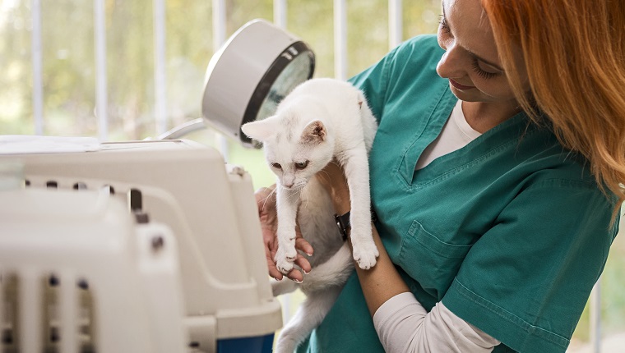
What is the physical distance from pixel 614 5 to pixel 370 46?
1.71m

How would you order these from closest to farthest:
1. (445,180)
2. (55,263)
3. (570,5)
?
(55,263) → (570,5) → (445,180)

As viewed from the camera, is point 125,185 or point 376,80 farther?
point 376,80

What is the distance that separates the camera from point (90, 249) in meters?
0.39

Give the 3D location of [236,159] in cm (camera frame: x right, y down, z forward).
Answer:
(-29, -6, 224)

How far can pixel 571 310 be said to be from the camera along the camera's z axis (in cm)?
90

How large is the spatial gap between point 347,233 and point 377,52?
1.50 meters

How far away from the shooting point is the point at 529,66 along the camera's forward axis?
797 mm

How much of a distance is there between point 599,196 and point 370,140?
48cm

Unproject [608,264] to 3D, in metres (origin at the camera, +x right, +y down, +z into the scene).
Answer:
(1.03, 0.31, 2.04)

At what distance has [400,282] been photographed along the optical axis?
102 cm

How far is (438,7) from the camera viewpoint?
2354mm

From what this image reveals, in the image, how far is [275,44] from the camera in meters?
1.13

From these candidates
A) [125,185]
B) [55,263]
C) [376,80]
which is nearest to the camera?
[55,263]

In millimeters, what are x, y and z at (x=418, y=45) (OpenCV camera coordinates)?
(219, -272, 1206)

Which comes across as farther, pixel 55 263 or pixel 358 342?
pixel 358 342

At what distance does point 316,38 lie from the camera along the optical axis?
7.65 feet

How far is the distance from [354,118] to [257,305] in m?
0.66

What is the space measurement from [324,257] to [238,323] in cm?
65

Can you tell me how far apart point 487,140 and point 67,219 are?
2.47 ft

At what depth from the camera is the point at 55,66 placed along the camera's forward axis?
1.89 metres

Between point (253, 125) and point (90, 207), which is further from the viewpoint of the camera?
point (253, 125)

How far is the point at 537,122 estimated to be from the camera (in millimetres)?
922
